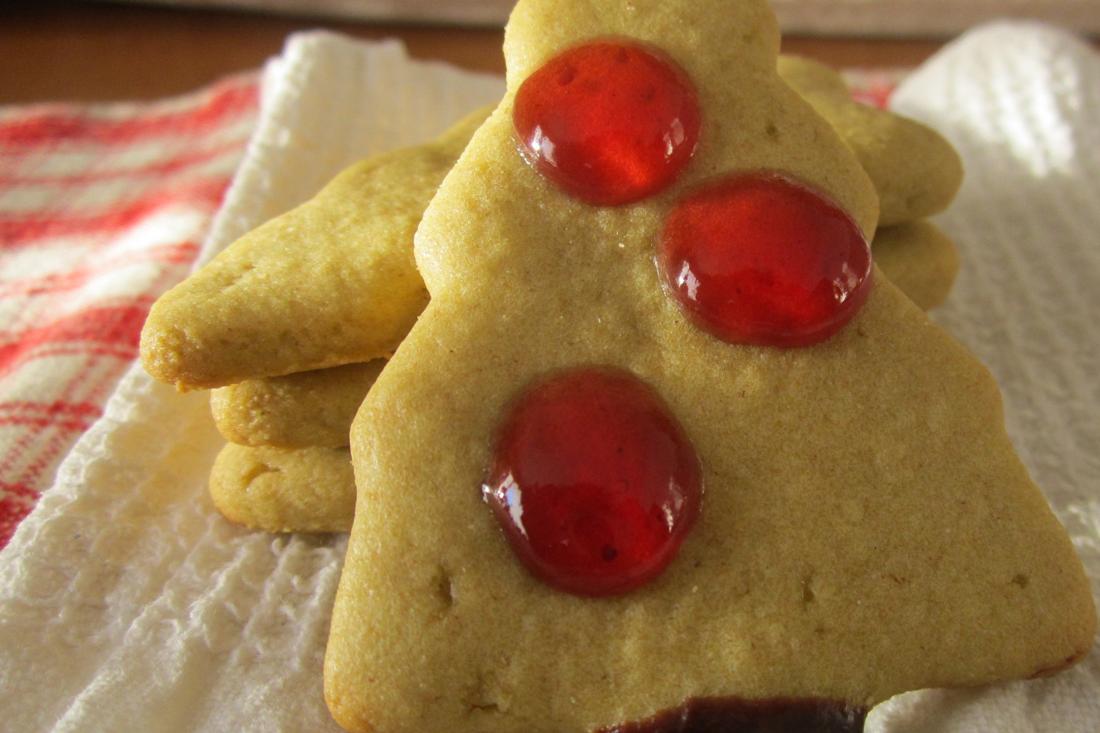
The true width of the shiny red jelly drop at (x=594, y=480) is 2.0 centimetres.
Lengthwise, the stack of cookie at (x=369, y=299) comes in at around 8.2 centimetres.
